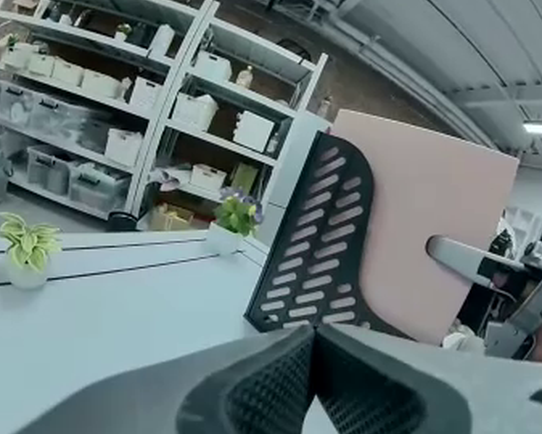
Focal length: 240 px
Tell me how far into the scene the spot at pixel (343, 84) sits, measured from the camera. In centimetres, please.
244.3

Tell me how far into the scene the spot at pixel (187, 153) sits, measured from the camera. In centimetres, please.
238.8

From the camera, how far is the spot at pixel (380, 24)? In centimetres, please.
206.5

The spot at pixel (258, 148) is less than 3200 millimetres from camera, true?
Yes

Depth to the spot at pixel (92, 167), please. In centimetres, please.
167.6

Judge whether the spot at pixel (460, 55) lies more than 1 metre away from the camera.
Yes

